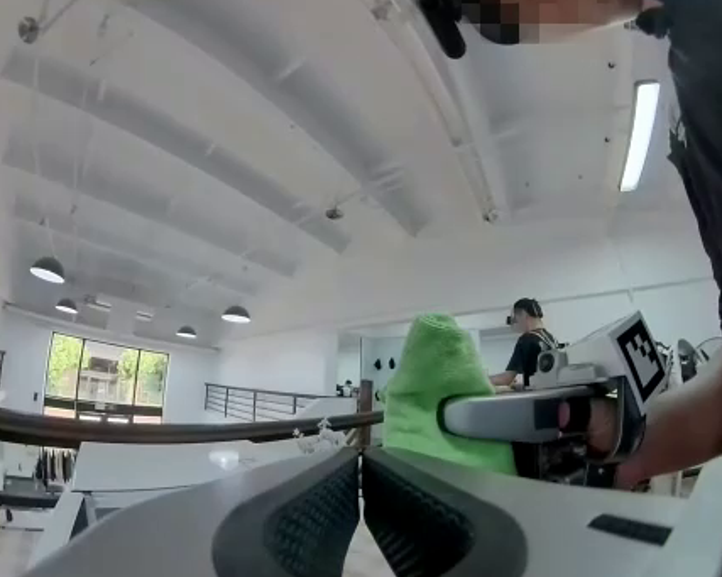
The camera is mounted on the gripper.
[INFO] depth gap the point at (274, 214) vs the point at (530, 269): 0.86 meters
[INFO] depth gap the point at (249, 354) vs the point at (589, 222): 2.85 meters
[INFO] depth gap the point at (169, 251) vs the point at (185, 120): 1.82 meters
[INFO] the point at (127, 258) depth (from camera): 3.86 meters
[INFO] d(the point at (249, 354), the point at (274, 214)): 3.40 meters
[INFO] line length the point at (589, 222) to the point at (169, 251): 6.55 meters
